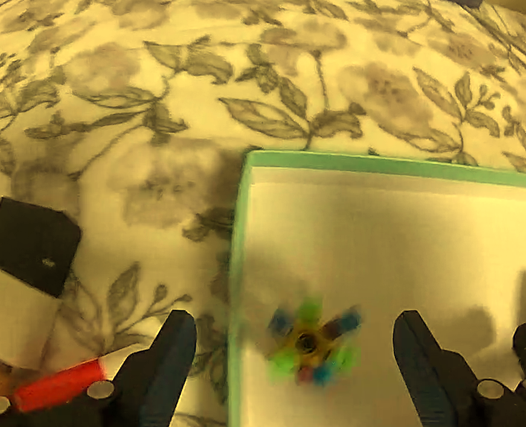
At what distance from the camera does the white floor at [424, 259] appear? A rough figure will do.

~8 inches

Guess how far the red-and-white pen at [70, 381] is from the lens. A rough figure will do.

~6 inches

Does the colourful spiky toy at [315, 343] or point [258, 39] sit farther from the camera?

Point [258, 39]

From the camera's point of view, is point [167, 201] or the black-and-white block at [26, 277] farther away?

Point [167, 201]

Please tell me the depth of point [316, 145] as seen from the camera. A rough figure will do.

~9 inches

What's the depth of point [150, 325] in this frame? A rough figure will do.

~7 inches

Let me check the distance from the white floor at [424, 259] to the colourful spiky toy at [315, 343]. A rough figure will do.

~4 inches

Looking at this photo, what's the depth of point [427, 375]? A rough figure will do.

~3 inches

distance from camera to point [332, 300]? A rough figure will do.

~7 inches

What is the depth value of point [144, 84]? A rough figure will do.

~9 inches

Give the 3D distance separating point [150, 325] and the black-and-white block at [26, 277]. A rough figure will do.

~3 inches

